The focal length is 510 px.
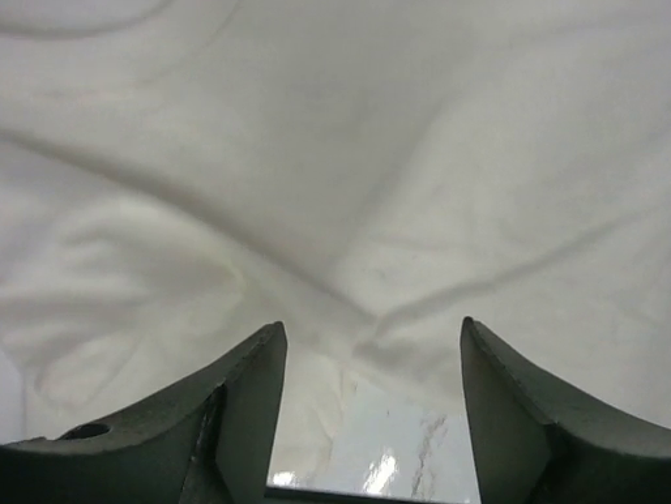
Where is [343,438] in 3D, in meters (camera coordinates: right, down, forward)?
(0.006, 0.135, 0.366)

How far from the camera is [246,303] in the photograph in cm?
29.4

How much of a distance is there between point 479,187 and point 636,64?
126 millimetres

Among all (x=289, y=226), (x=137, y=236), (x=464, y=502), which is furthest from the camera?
(x=464, y=502)

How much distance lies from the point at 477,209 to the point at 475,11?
11.3 cm

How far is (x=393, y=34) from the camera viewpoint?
0.836 feet

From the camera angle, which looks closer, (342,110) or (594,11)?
(342,110)

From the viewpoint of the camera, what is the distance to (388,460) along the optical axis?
1.291 feet

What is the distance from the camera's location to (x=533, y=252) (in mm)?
347

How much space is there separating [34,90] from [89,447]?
0.665ft

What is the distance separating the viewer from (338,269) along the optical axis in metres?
0.303

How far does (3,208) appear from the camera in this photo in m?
0.236

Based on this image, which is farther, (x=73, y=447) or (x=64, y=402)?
(x=64, y=402)

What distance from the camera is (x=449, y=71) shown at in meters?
0.272

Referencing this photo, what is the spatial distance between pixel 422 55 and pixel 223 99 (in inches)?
4.06

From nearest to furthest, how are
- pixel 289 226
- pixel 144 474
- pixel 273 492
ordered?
1. pixel 144 474
2. pixel 289 226
3. pixel 273 492

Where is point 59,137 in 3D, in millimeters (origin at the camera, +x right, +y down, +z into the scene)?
(-119, -49, 230)

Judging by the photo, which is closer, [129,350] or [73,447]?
[73,447]

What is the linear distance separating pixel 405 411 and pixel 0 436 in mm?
250

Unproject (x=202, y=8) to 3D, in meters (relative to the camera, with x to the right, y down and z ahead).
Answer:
(-0.056, -0.104, 0.226)

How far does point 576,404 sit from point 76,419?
287mm

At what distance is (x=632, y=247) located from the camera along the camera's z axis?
379 millimetres

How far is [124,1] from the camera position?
0.217 m
